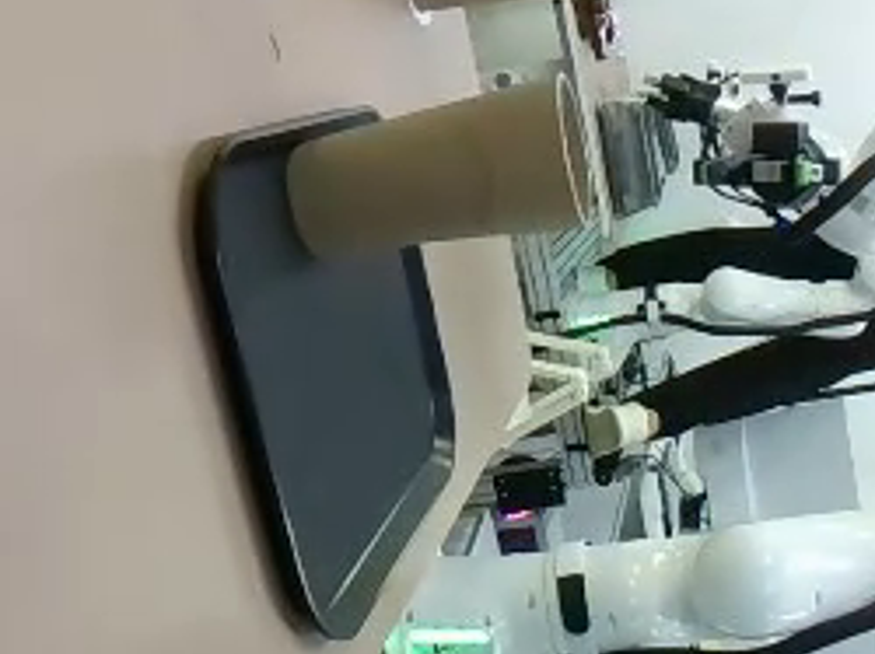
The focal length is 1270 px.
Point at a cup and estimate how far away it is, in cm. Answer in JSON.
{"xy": [495, 162], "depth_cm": 62.5}
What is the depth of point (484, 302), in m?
1.149
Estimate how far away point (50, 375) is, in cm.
42.7
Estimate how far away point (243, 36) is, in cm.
66.4
